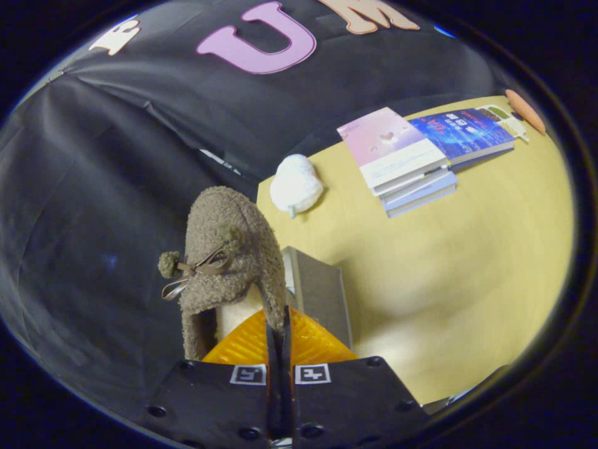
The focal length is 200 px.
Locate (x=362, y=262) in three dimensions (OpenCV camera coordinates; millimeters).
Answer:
(127, 84, 387)

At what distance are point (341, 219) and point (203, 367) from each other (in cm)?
43.8

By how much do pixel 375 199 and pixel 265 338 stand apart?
0.412m

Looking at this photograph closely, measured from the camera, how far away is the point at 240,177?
2.679ft

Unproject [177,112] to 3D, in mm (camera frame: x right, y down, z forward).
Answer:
(-429, -481, 541)

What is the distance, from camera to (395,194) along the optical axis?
0.350 m

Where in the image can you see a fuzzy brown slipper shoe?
(228, 249)

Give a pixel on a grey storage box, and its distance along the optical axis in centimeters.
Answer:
(319, 293), 27.1 centimeters

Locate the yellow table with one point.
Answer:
[468, 268]

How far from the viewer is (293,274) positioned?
0.233 m

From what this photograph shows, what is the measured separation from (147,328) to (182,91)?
86.3 cm

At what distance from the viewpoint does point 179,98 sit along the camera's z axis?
493 millimetres

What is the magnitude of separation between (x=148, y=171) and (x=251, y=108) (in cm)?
42.1

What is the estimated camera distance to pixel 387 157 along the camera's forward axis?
34.4 cm

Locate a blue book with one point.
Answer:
(465, 134)

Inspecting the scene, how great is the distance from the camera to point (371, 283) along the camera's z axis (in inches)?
13.98

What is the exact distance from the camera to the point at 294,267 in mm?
241

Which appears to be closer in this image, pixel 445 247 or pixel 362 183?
pixel 445 247

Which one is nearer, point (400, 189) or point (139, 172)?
point (400, 189)

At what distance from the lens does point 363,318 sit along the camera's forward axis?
328 mm

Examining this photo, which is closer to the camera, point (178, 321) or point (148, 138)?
point (178, 321)
